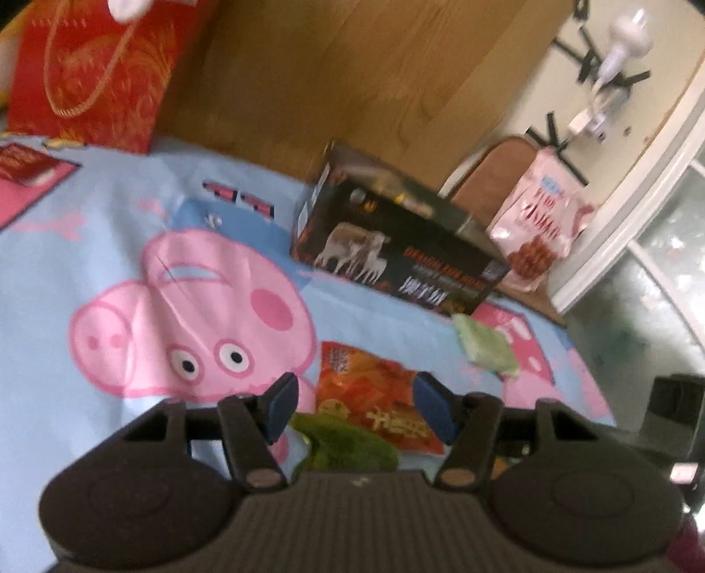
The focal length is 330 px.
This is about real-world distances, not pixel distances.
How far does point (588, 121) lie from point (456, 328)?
0.44 metres

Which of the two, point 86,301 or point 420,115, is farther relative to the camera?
point 420,115

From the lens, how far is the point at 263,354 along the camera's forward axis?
18.3cm

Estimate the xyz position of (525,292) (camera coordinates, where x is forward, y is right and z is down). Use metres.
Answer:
(0.543, 0.297, -0.021)

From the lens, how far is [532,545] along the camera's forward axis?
37mm

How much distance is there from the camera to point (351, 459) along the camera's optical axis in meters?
0.15

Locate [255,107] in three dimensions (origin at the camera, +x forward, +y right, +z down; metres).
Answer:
(0.339, -0.130, -0.242)

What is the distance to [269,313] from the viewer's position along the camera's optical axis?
0.21m

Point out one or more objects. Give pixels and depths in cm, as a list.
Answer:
- wooden headboard (353, 66): 32.5 cm
- cartoon-pig bedsheet (132, 221): 18.8 cm
- orange snack packet (375, 397): 19.0 cm
- dark green packet (348, 445): 15.2 cm
- pink snack bag (538, 221): 44.3 cm

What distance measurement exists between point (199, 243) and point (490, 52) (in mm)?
421

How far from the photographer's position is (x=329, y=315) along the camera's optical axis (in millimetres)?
236

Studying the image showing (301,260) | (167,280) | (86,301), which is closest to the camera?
(86,301)

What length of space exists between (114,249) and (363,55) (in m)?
0.34

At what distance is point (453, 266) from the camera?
28.3 cm

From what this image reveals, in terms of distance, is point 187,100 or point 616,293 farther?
point 616,293

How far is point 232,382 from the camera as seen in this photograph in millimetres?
160

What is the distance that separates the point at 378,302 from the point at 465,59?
0.34m

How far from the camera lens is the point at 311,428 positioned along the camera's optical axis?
0.15 meters
